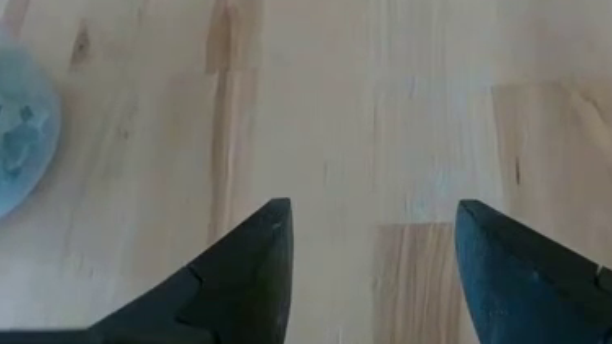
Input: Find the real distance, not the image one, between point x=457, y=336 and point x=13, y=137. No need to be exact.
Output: Straight line: 17 cm.
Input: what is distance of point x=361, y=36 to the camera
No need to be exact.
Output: The camera is 20 cm from point x=361, y=36.
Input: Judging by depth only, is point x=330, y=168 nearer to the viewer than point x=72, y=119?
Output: Yes
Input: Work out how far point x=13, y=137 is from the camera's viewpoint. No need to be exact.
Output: I'd say 20 cm.
